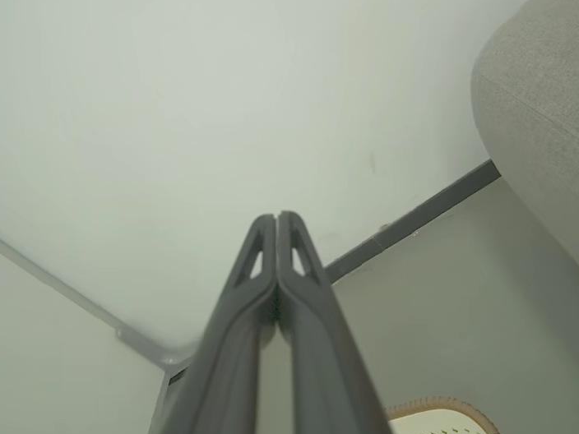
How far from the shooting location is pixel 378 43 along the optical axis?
0.681m

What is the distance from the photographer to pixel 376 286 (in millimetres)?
846

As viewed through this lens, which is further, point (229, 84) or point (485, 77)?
point (229, 84)

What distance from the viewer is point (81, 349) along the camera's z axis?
89.9 centimetres

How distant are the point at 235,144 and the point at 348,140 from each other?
0.212m

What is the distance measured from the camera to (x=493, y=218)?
0.765 meters

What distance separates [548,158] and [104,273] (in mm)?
902

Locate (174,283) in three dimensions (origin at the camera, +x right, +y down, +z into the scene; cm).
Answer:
(-27.6, 16.0, 96.2)

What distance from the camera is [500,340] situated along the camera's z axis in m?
0.608

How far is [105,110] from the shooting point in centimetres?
73.4

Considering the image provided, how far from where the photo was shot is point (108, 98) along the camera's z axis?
2.361ft

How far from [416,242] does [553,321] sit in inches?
12.07

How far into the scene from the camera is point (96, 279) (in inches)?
37.57

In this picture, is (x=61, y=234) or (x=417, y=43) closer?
(x=417, y=43)

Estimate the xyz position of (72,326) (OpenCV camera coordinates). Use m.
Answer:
(-0.505, 0.257, 0.913)

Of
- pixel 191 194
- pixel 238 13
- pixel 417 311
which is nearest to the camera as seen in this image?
pixel 238 13

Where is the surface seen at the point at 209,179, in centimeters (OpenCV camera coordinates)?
(-16.3, -7.5, 81.4)

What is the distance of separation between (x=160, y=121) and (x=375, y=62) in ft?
1.299

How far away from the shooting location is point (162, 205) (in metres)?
0.845

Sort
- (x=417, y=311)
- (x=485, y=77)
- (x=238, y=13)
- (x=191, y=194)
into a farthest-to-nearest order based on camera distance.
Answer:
(x=191, y=194) > (x=417, y=311) > (x=238, y=13) > (x=485, y=77)

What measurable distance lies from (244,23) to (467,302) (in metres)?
0.581

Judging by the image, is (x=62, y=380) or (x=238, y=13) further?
(x=62, y=380)

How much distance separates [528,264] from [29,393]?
3.028 feet
